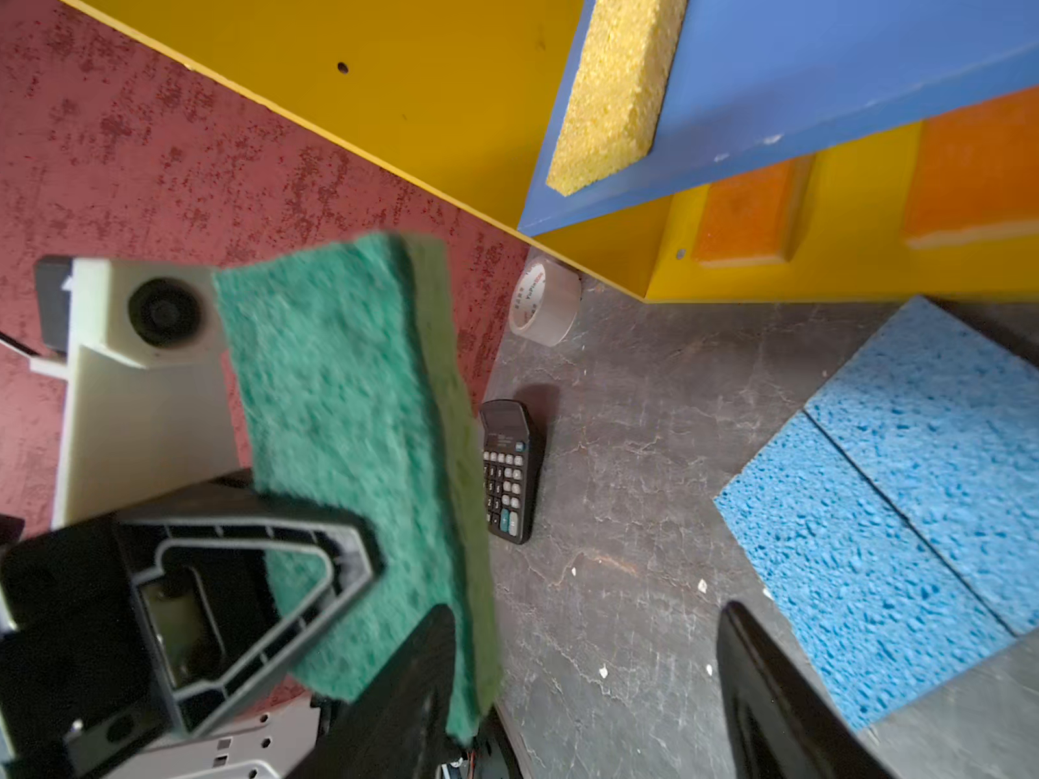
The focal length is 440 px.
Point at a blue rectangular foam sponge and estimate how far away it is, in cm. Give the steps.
Location: (892, 626)
Edge pixels: (794, 629), (906, 525)
Size in the image = √((906 - 794)² + (629 - 525)²) = 153 px
Real size ≈ 7.3 cm
Depth = focal length × real size / size in the image = 440 × 7.3 / 153 = 21.0 cm
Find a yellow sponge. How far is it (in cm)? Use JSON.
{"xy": [632, 30], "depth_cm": 21.1}
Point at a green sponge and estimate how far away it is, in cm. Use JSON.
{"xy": [337, 317], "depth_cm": 9.8}
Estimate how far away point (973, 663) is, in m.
0.17
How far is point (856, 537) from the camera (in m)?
0.21
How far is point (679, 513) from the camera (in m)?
0.32
